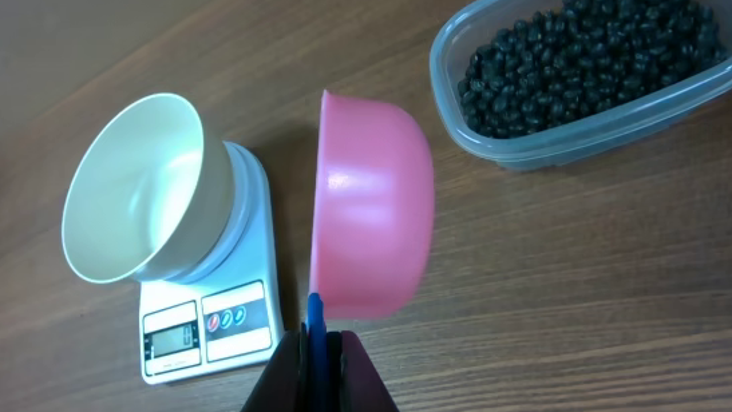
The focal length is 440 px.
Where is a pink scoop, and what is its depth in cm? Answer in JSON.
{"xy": [372, 233], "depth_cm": 10.2}
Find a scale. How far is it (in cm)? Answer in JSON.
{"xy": [212, 328], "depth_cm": 36.5}
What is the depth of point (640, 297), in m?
0.246
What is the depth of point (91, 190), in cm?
40.2
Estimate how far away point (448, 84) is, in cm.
27.7
